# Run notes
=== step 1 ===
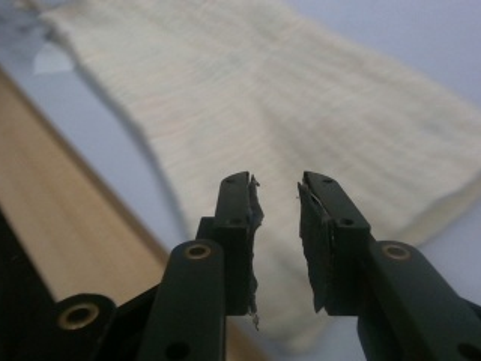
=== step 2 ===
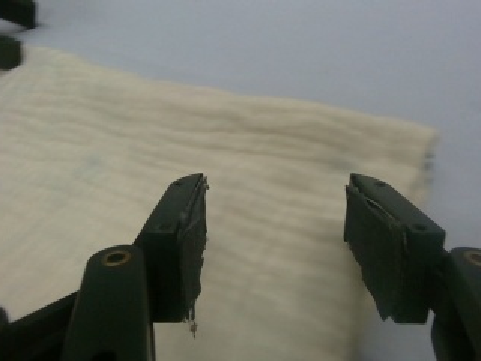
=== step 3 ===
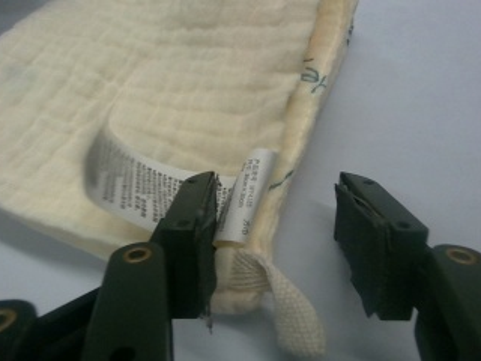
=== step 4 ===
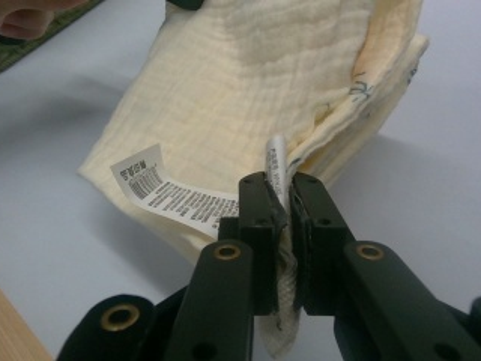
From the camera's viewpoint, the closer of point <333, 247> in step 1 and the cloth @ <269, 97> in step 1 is point <333, 247> in step 1.
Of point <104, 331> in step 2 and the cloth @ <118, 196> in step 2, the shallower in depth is point <104, 331> in step 2.
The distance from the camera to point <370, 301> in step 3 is 0.076 m.
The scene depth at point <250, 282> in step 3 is 0.084 m.
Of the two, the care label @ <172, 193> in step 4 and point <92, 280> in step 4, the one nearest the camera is the care label @ <172, 193> in step 4.
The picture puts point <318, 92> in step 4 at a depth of 0.122 m.
